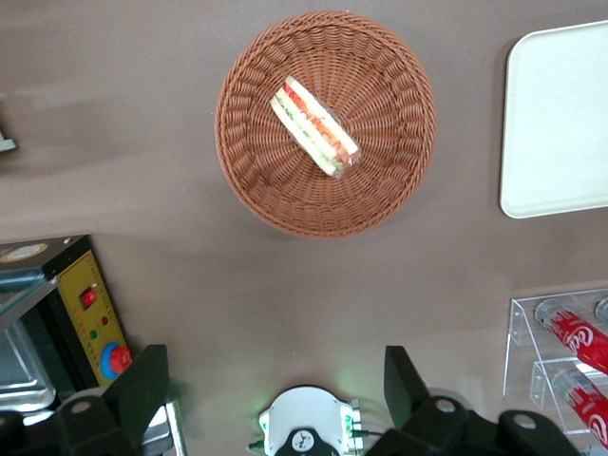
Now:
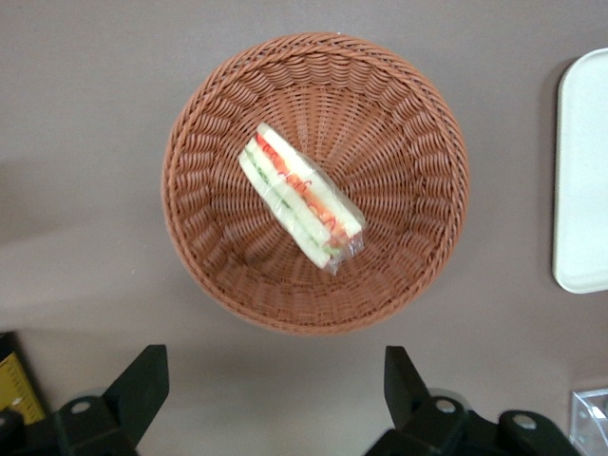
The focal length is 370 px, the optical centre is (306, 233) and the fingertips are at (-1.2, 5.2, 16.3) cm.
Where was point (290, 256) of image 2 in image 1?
[303, 180]
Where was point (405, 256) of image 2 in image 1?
[388, 182]
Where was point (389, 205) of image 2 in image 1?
[379, 144]
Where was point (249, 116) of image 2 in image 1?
[278, 71]
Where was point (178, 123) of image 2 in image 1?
[230, 72]
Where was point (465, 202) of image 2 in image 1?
[433, 141]
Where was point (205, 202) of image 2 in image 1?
[243, 135]
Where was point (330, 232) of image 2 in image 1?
[337, 151]
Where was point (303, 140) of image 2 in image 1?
[318, 90]
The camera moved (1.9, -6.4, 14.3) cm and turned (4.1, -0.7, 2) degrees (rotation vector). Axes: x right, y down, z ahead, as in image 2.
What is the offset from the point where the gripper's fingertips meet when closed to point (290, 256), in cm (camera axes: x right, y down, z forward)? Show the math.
Same point in image 1: (303, 180)
Lens distortion: small
Corrected for the turn = (303, 180) rotated by (-4.1, 0.7, -2) degrees = (306, 207)
Parallax in y = 207 − 256 = -49 px
Pixels from centre = 207 − 233 = -26 px
Depth = (focal length × move down − pixels from centre × move ahead) / parallax = (370 × (-6.4) − (-26) × 14.3) / (-49) = (-2368 − (-371.8)) / (-49) = -1996.2 / (-49) = 40.7 cm
Right of the camera = (x − centre x) × depth / focal length = (290 − 306) × 40.7 / 370 = -1.8 cm
Down from the camera = (y − centre y) × depth / focal length = (256 − 233) × 40.7 / 370 = 2.5 cm
From the fingertips = (right, down, depth) − fingertips = (-1.8, 2.5, 40.7) − (-1.2, 5.2, 16.3) = (-0.6, -2.7, 24.4) cm
Between the fingers? no
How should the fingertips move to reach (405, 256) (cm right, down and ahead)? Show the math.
Same point in image 1: (388, 182)
Lens distortion: small
Corrected for the turn = (388, 182) rotated by (-4.1, 0.7, -2) degrees = (391, 206)
Parallax in y = 206 − 256 = -50 px
Pixels from centre = 206 − 233 = -27 px
Depth = (focal length × move down − pixels from centre × move ahead) / parallax = (370 × (-6.4) − (-27) × 14.3) / (-50) = (-2368 − (-386.1)) / (-50) = -1981.9 / (-50) = 39.6 cm
Right of the camera = (x − centre x) × depth / focal length = (405 − 306) × 39.6 / 370 = 10.6 cm
Down from the camera = (y − centre y) × depth / focal length = (256 − 233) × 39.6 / 370 = 2.5 cm
From the fingertips = (right, down, depth) − fingertips = (10.6, 2.5, 39.6) − (-1.2, 5.2, 16.3) = (11.8, -2.7, 23.3) cm
Between the fingers? no
